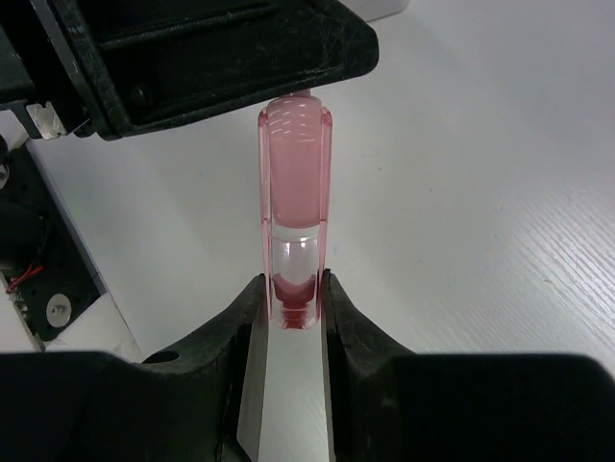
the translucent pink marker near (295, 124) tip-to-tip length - 85 millimeters
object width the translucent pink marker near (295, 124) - 24 millimeters
